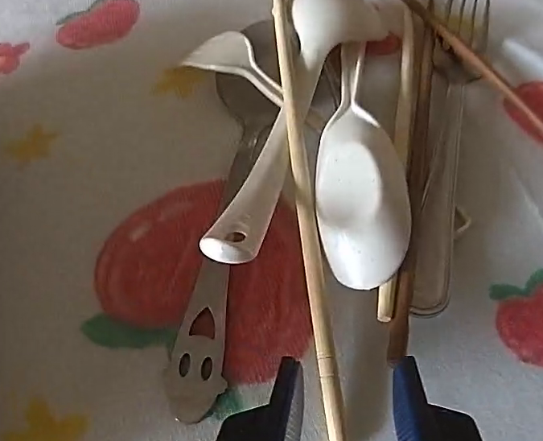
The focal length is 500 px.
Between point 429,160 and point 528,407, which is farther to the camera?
point 429,160

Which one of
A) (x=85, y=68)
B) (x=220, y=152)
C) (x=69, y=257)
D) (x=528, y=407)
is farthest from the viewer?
(x=85, y=68)

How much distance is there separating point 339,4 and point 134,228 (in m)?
0.125

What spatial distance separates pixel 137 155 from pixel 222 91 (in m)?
0.046

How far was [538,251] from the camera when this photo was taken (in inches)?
6.36

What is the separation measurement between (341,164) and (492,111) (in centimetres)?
9.4

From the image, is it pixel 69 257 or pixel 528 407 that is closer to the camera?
pixel 528 407

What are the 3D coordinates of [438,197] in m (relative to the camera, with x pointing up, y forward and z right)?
(0.008, 0.167, 0.059)

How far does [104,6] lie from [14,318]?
0.607ft

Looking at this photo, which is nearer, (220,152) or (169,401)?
(169,401)

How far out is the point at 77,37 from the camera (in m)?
0.243

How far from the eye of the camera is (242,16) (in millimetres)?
242

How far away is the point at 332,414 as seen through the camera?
0.132 metres

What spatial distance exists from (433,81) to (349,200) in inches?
3.80

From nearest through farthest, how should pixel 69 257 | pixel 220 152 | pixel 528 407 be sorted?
pixel 528 407
pixel 69 257
pixel 220 152

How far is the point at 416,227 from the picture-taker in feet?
0.523

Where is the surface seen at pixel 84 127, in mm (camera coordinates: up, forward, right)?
(41, 204, -83)

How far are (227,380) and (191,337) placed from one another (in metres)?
0.017

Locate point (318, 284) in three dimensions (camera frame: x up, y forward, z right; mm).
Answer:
(-19, 148, 14)

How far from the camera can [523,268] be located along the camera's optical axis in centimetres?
15.8

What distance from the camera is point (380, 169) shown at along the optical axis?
14.7cm

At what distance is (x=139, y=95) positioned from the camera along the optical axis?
21.3 centimetres

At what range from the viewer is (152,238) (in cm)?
17.2
